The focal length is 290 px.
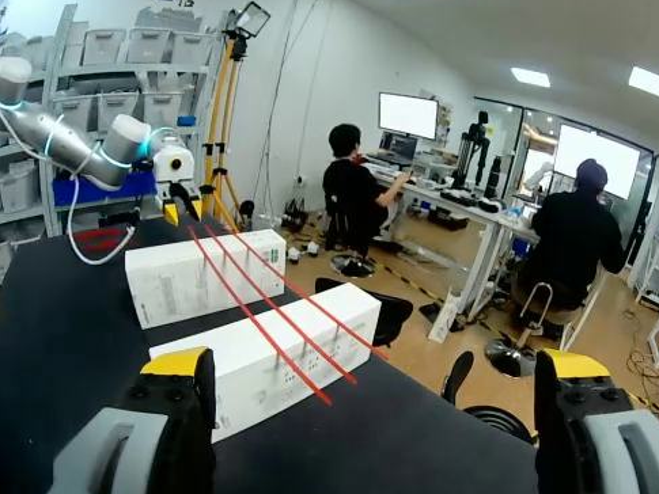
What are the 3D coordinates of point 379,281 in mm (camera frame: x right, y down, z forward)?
(380, 267, 2161)

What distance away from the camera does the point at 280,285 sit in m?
0.533

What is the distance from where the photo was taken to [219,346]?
25.7 centimetres

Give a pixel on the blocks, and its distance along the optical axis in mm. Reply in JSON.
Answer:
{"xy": [273, 361], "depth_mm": 268}

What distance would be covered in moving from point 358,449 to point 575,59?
156.64 inches

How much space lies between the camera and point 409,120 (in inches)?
89.88

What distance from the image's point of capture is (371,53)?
2.934m

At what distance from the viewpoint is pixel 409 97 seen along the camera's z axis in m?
2.160

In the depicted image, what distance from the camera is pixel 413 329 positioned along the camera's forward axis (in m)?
1.706

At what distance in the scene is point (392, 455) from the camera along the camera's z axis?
0.261m

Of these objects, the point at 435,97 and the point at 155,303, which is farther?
the point at 435,97

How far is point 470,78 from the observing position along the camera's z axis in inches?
171.05

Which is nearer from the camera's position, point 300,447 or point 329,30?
point 300,447

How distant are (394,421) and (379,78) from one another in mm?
3789

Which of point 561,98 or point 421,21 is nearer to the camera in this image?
point 421,21

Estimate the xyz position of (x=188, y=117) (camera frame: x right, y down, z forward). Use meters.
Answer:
(-1.049, -0.889, 1.724)

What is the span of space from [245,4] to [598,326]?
4357 mm

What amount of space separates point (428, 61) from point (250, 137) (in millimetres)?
3140
